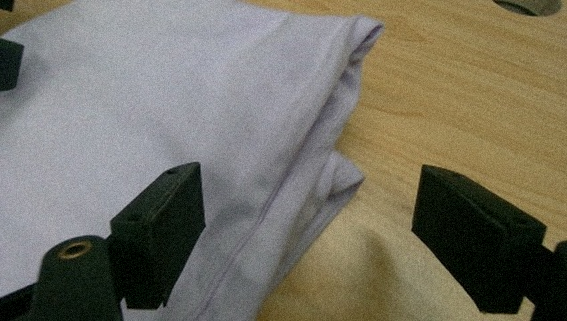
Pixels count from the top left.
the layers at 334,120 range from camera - 11.5 centimetres
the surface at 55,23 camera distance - 16.6 centimetres
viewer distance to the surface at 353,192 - 12.8 centimetres
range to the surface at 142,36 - 15.8 centimetres
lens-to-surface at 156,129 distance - 11.4 centimetres
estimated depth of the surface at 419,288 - 10.9 centimetres
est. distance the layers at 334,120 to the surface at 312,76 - 2.0 centimetres
